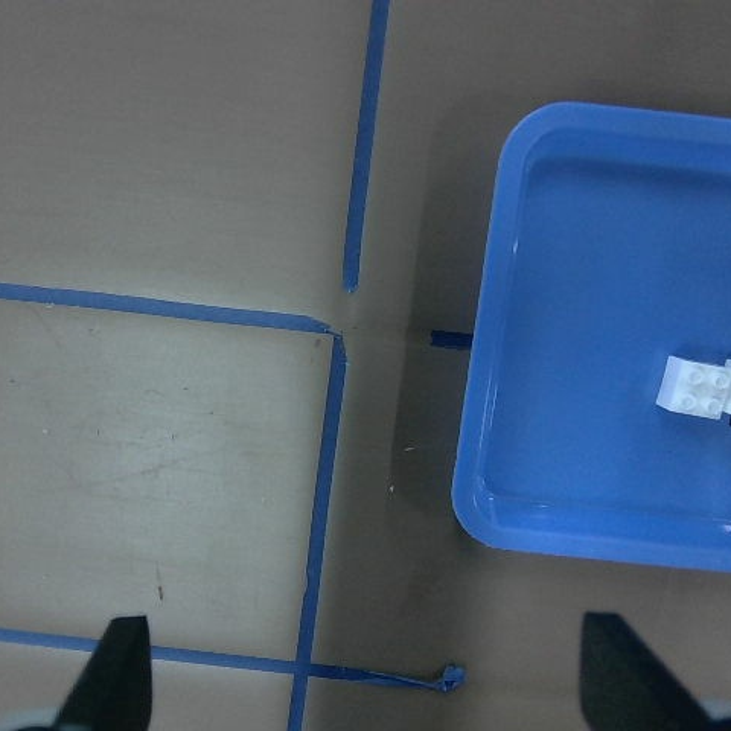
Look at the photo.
the blue tray at [478, 399] horizontal offset from tool tip	right: 9 centimetres
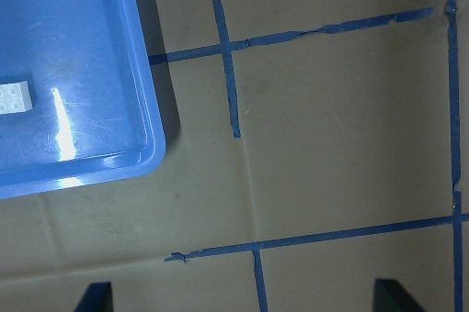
the blue tray at [97, 7] horizontal offset from tool tip	left: 13 centimetres
